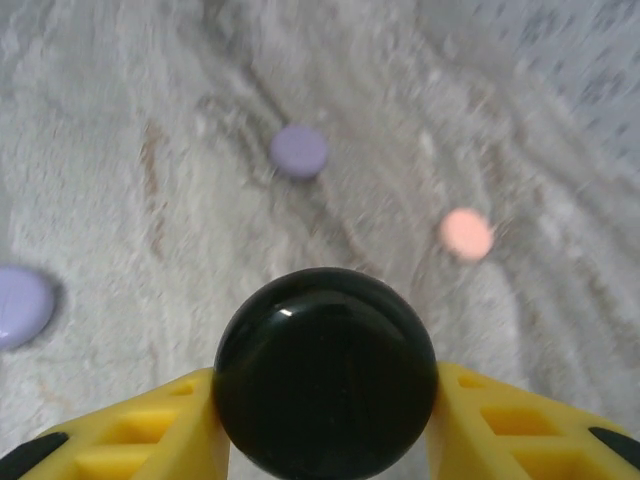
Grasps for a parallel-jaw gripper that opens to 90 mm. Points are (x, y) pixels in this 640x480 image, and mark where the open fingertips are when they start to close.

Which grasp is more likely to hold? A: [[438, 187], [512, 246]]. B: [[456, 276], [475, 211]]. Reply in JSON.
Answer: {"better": "B", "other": "misses"}

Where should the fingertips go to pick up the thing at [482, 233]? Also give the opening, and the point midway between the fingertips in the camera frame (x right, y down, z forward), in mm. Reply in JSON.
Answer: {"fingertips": [[436, 209], [485, 269]], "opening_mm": 69, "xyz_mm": [126, -1, 356]}

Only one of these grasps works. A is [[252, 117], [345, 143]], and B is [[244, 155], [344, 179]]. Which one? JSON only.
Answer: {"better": "B", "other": "slips"}

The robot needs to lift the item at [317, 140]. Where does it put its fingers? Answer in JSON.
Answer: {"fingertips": [[258, 141], [335, 172]]}

